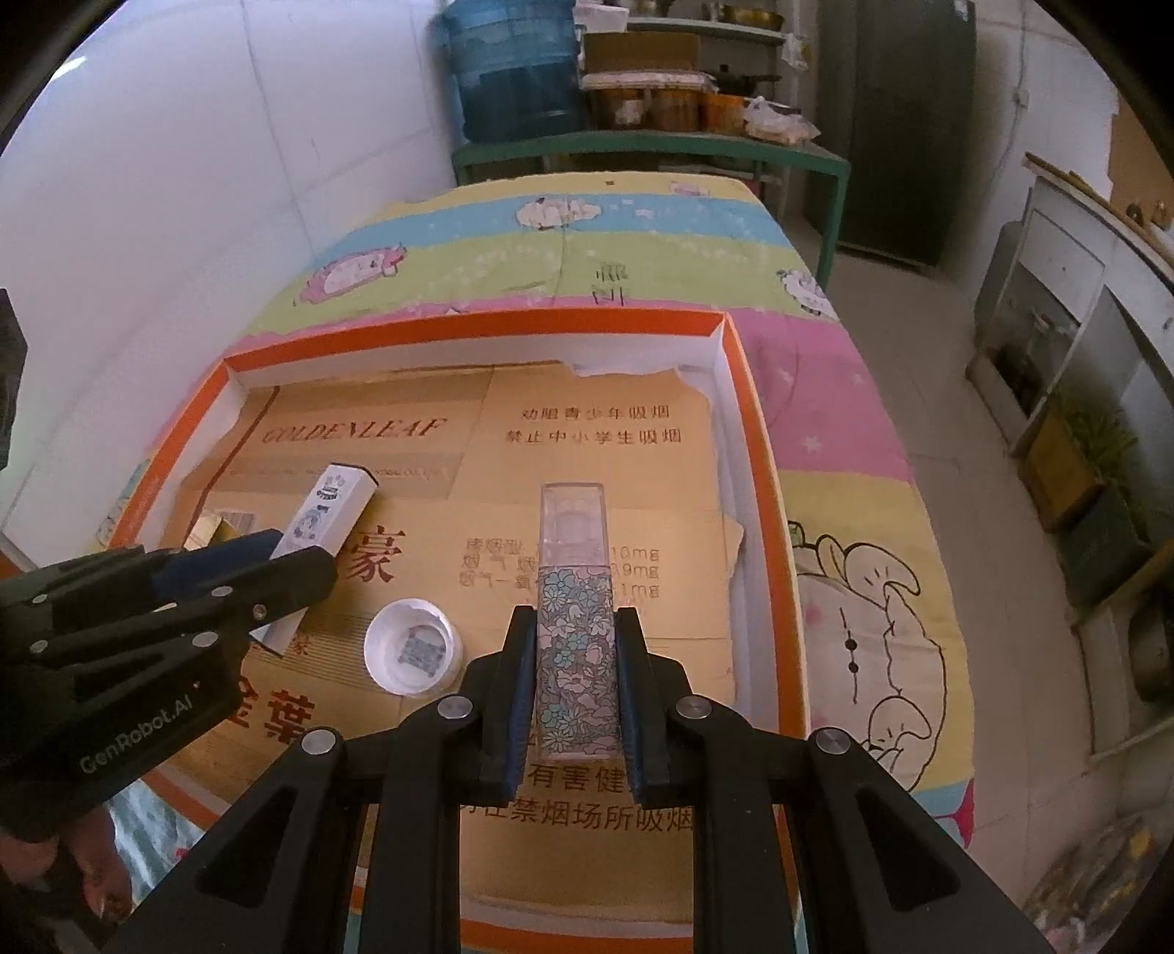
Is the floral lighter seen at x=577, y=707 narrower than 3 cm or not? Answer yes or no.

Yes.

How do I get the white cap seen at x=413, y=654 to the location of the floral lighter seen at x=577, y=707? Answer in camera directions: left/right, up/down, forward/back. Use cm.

Right by 5 cm, down by 0 cm, back by 3 cm.

